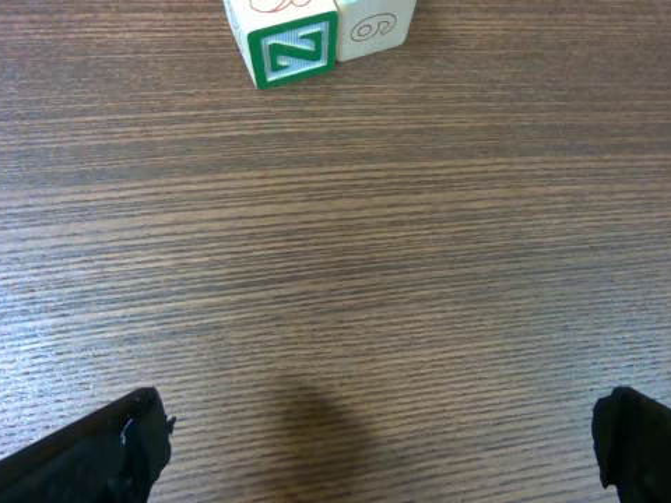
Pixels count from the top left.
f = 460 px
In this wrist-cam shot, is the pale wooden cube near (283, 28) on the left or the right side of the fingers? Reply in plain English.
The side of the gripper that the pale wooden cube near (283, 28) is on is the left.

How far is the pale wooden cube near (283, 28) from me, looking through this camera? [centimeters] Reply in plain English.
From the lens, the pale wooden cube near (283, 28) is about 14.0 cm away.

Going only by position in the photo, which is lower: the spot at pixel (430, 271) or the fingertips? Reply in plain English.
In the photo, the fingertips appear lower than the spot at pixel (430, 271).

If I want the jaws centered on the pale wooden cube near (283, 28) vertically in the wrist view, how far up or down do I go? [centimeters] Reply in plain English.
In the wrist view, the vertical jog that puts the tool tip in line with the pale wooden cube near (283, 28) is 7.3 cm up.

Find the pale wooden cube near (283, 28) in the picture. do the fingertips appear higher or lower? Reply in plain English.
The fingertips are lower in the picture.

